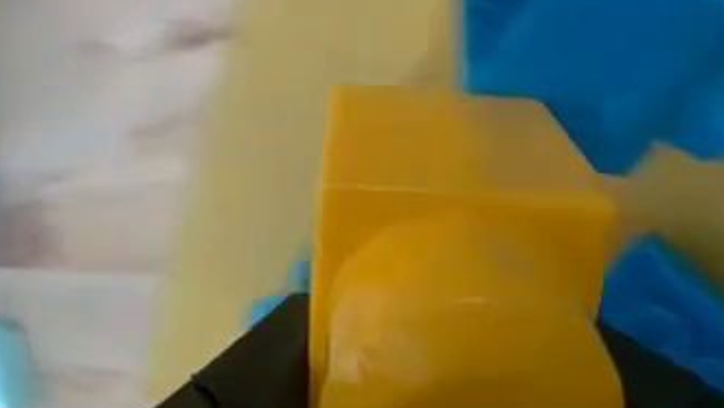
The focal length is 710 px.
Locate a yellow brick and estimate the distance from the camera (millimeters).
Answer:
[459, 334], 60 millimeters

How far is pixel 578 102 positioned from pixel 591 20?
0.014 meters

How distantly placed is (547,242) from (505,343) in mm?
16

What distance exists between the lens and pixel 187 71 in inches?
9.15

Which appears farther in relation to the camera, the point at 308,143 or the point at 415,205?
the point at 308,143

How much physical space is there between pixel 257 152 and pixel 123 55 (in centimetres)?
6.6

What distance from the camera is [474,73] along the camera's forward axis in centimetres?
13.5

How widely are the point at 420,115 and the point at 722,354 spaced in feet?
0.304

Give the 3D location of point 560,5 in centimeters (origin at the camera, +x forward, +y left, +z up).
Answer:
(12.3, -3.4, 3.4)

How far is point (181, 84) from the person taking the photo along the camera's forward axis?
23.6 centimetres

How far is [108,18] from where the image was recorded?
247 millimetres

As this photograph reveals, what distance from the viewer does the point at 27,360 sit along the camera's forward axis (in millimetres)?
336

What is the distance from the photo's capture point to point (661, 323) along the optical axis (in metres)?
0.151

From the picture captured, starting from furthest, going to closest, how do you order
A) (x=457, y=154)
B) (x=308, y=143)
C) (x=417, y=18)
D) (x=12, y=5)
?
(x=12, y=5) > (x=308, y=143) > (x=417, y=18) > (x=457, y=154)

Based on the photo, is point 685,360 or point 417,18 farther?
point 417,18

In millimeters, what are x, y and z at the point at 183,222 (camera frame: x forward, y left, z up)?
(253, 64, -7)

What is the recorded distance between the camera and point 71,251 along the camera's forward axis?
295 millimetres

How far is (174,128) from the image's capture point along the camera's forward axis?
24.2 centimetres
